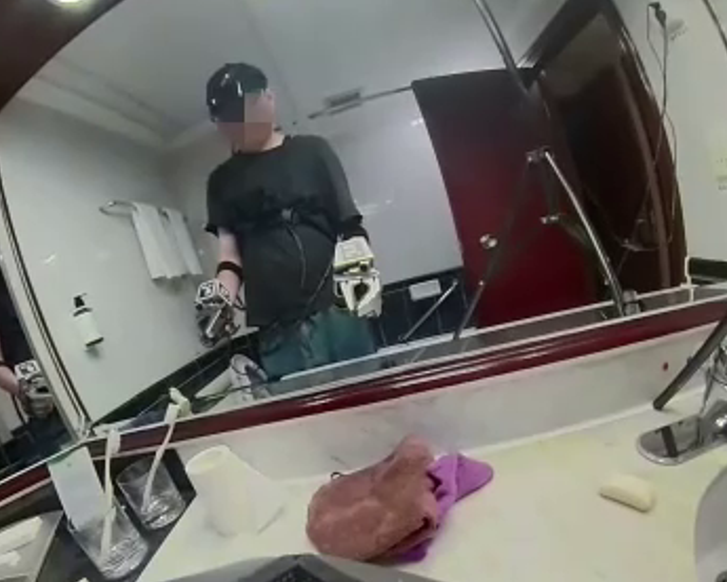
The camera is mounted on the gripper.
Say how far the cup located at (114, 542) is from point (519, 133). 212.6 cm
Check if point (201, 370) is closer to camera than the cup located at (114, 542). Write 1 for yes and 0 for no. 0
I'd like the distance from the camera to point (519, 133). 164.3 cm
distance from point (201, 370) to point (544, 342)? 147.1 cm
